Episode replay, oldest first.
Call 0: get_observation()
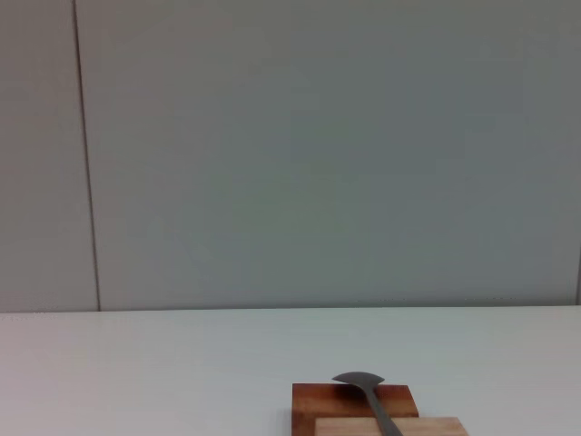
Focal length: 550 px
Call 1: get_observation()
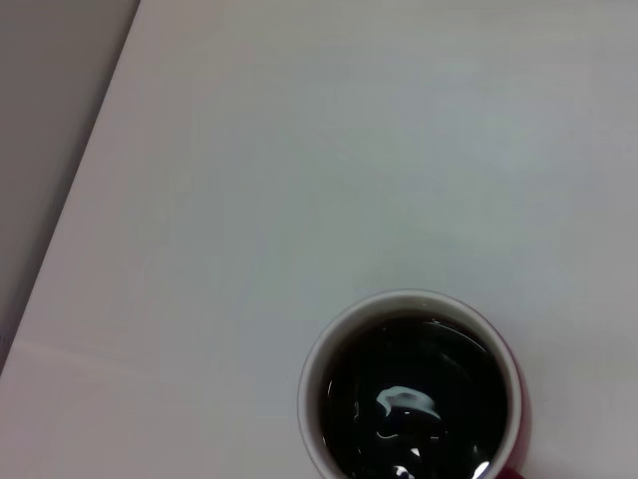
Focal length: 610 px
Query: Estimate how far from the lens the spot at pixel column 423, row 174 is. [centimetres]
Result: It's 34.1 cm away.
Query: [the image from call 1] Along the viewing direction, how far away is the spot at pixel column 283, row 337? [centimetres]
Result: Approximately 32.6 cm.
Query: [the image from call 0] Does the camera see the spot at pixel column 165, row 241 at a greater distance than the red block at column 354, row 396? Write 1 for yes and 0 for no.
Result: 1
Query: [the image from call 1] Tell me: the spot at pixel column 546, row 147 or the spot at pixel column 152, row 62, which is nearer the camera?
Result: That's the spot at pixel column 546, row 147.
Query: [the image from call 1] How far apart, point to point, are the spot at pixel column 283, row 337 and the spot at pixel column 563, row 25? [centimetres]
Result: Roughly 24.0 cm.
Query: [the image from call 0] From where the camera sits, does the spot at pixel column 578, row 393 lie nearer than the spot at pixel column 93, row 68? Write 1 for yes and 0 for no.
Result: 1
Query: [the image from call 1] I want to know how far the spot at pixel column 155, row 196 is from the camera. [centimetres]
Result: I'd say 37.8 cm.
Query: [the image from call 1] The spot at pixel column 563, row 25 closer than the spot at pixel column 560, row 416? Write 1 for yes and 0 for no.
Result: 0
